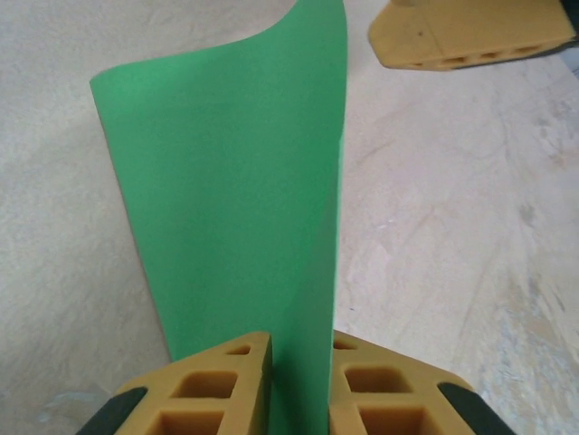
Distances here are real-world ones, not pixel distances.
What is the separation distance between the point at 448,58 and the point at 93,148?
4.95 inches

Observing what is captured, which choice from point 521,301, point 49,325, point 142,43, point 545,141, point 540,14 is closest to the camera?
point 49,325

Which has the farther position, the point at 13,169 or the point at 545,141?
the point at 545,141

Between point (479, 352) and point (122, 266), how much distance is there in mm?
164

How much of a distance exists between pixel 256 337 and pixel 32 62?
11.3 centimetres

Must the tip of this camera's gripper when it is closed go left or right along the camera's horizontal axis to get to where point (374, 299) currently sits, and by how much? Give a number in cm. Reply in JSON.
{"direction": "right", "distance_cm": 3.6}

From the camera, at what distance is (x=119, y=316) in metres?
0.100

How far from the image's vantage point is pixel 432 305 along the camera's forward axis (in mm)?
165

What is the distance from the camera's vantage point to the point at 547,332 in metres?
0.204

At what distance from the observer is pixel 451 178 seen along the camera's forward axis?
0.698 ft

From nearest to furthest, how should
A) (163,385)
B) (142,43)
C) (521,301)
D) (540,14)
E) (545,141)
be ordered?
(163,385)
(540,14)
(142,43)
(521,301)
(545,141)

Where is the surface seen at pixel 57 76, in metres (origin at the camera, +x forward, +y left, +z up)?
(0.116, 0.076, 0.046)

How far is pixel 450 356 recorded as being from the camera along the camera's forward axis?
0.520 ft

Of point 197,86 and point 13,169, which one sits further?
point 197,86

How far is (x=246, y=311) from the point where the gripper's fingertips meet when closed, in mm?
18

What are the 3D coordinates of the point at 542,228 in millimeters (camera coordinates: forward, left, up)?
(248, -183, -10)

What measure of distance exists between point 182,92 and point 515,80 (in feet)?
1.104

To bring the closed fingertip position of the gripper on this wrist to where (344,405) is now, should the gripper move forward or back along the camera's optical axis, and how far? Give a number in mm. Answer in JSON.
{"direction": "back", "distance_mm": 36}

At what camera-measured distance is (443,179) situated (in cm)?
20.7

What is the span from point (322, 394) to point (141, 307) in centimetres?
6.3

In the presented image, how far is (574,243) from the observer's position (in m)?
0.266

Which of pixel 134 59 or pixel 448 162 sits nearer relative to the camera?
pixel 134 59

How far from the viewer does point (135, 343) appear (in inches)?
3.93

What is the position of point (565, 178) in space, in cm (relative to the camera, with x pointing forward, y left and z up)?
(30.2, -24.3, 3.1)

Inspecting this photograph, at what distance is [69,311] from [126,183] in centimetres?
4.2

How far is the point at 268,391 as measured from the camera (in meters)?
0.083

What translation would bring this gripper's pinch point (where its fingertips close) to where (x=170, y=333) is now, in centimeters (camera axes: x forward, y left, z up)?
(1.1, 3.5, -0.1)
